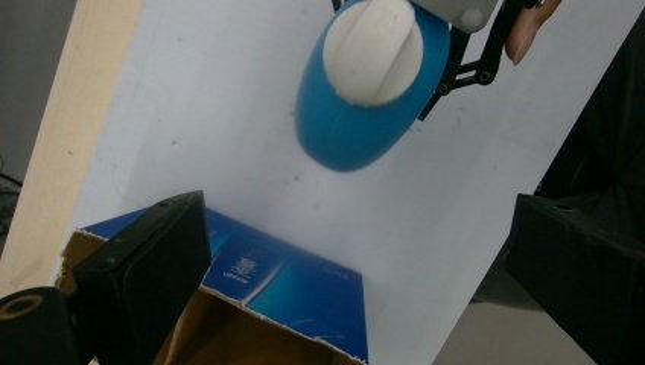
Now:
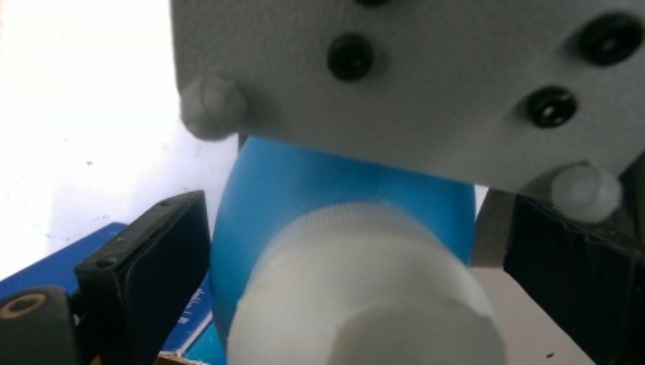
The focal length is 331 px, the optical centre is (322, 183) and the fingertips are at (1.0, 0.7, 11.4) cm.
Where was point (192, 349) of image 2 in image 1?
[252, 303]
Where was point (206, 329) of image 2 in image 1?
[266, 286]
